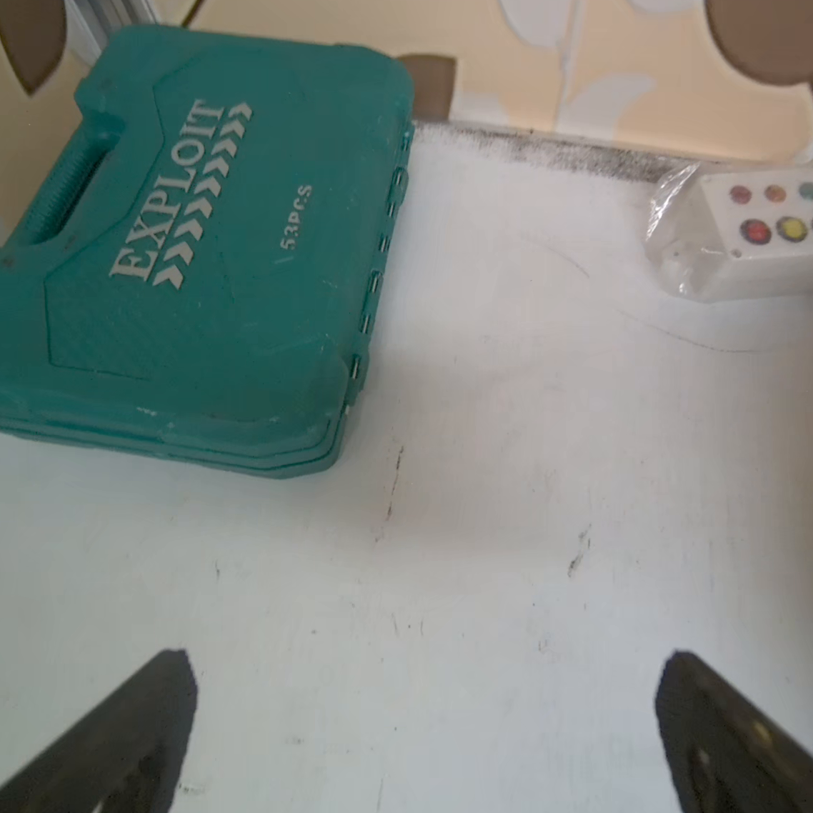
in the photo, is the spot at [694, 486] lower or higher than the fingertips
In the photo, the spot at [694, 486] appears higher than the fingertips.

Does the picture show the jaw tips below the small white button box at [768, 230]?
Yep.

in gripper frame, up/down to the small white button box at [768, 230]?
49 millimeters up relative to the gripper axis.

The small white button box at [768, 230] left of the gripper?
Nope

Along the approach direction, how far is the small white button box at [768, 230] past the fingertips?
Still 214 millimeters.

